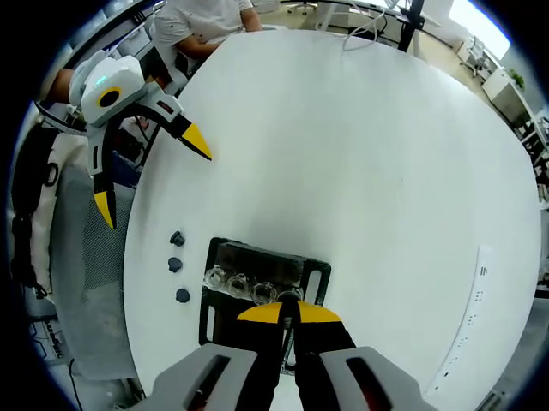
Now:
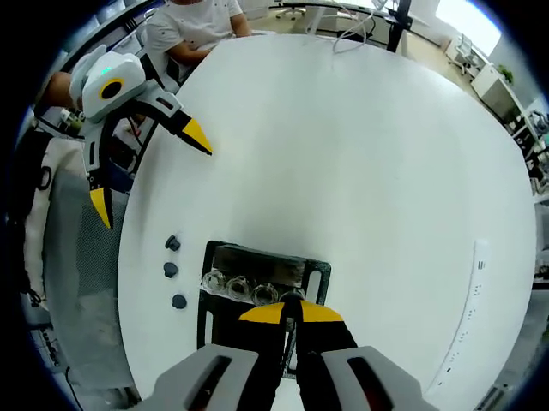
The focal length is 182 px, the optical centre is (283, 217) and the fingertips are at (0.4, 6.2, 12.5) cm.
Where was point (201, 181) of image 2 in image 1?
[205, 179]
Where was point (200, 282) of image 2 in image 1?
[203, 277]
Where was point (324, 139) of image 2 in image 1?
[331, 141]
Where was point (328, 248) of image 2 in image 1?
[329, 248]
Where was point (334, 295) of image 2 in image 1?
[335, 294]
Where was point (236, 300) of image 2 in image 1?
[236, 296]
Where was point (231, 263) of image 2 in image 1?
[232, 260]
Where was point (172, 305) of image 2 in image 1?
[176, 299]
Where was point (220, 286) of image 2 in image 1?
[222, 282]
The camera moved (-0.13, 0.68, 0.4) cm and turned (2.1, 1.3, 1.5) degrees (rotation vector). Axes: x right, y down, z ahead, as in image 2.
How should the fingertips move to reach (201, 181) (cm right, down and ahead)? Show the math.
Match in image 1: (205, 179)
Lens distortion: small
With the camera's turn undone = (205, 179) rotated by (-2.1, -1.3, -1.5) degrees = (200, 188)
Shift in y = 188 − 181 = 7 px, too small to triangulate
Depth ≈ 21.2 cm
Right of the camera ≈ -10.5 cm
Down from the camera ≈ -4.6 cm
From the fingertips = (right, down, depth) − fingertips = (-10.5, -4.6, 21.2) − (0.4, 6.2, 12.5) = (-10.9, -10.8, 8.7) cm
If I closed now, would that point be between the fingertips? no
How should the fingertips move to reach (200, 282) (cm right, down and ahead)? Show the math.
Match in image 1: (203, 277)
Lens distortion: too large to triangulate
Depth ≈ 18.8 cm
Right of the camera ≈ -9.8 cm
Down from the camera ≈ 7.6 cm
From the fingertips = (right, down, depth) − fingertips = (-9.8, 7.6, 18.8) − (0.4, 6.2, 12.5) = (-10.2, 1.4, 6.3) cm
If I closed now, would that point be between the fingertips? no
